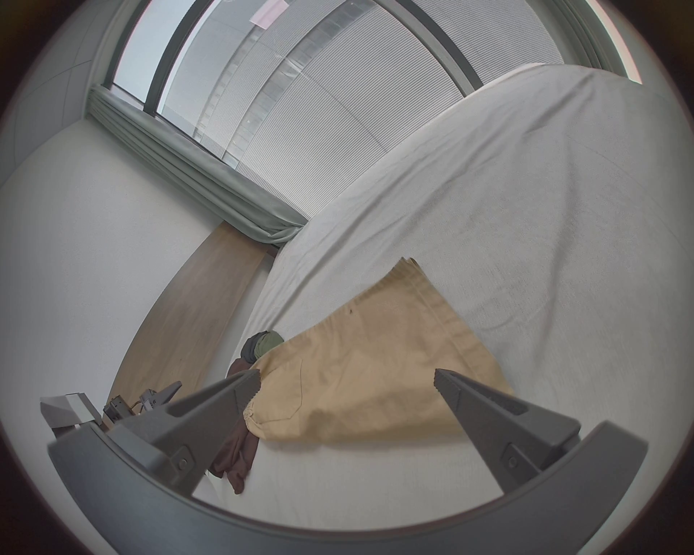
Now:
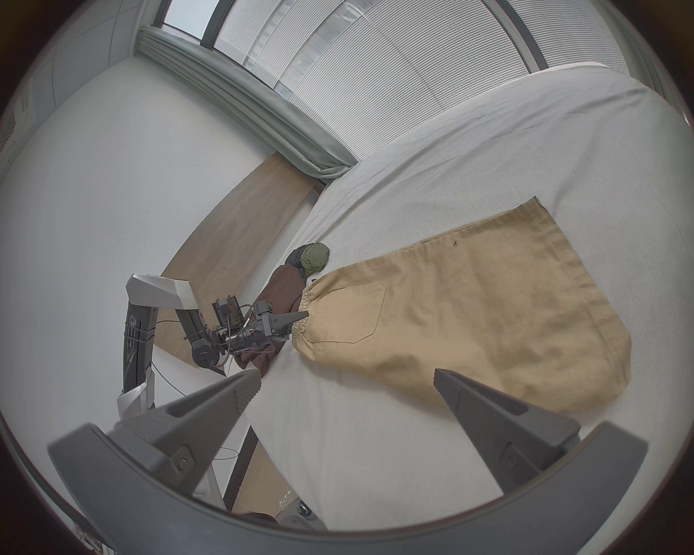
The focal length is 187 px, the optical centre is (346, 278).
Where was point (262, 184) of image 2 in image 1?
[211, 258]
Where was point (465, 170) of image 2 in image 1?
[420, 233]
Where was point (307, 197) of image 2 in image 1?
[261, 264]
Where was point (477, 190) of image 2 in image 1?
[440, 265]
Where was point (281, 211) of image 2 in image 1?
[235, 286]
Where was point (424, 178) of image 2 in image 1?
[374, 247]
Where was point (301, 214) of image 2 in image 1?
[257, 285]
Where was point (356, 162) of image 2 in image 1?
[305, 221]
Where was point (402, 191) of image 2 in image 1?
[351, 266]
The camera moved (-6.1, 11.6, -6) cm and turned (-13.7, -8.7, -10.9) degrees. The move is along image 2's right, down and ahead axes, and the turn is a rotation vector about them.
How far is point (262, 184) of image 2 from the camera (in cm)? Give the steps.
Match in image 1: (211, 258)
Lens distortion: too large to triangulate
Depth ≈ 109.4 cm
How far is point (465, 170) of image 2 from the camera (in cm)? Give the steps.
Match in image 1: (420, 233)
Lens distortion: too large to triangulate
Depth ≈ 33.4 cm
